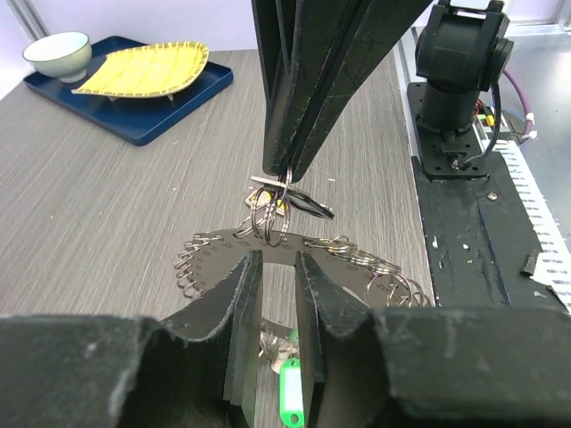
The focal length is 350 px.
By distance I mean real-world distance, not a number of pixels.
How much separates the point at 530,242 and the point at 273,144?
31.9 centimetres

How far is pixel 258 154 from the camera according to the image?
462 millimetres

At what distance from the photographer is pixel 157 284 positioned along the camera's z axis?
34.6 cm

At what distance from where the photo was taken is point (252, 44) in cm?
67.5

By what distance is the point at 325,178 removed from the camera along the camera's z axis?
1.377 ft

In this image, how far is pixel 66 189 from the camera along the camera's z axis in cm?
45.4

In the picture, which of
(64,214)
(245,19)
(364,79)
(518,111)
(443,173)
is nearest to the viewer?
(364,79)

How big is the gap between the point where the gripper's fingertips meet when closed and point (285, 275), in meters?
0.193

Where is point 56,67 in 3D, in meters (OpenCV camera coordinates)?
(-0.396, -0.257, 0.598)

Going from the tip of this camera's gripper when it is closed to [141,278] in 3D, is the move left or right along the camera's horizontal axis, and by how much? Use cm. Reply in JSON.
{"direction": "left", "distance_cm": 14.3}

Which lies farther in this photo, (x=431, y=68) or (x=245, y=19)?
(x=245, y=19)

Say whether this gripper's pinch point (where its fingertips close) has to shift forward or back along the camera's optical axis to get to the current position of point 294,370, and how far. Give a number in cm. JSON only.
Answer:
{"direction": "forward", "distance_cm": 11.6}

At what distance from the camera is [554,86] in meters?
0.497

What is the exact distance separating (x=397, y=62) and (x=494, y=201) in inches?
12.77

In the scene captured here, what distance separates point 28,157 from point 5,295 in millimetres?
245

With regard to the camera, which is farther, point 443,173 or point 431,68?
point 443,173

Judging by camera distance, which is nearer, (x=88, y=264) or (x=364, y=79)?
(x=364, y=79)

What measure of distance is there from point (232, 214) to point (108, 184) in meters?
0.183

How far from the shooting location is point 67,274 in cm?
36.6

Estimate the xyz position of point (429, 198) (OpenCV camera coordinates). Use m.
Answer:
(0.157, -0.019, 0.383)

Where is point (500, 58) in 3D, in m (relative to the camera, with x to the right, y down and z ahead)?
(0.209, -0.154, 0.338)

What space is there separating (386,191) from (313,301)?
33.0 cm

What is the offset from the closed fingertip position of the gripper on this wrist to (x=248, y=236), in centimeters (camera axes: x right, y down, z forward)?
(-1.3, -0.9, 0.7)

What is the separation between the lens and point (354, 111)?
19.85 inches

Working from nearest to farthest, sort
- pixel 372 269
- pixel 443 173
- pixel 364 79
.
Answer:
pixel 364 79, pixel 372 269, pixel 443 173

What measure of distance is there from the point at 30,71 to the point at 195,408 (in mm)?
892

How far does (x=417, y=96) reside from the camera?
0.496 metres
